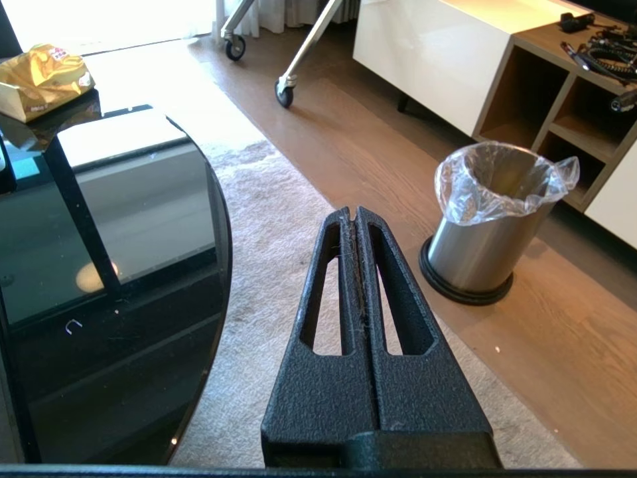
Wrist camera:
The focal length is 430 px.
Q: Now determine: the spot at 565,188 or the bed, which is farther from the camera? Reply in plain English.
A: I'd need a view that shows the bed, and this one doesn't.
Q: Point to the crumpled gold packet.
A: 33,77
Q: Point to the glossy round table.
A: 109,219
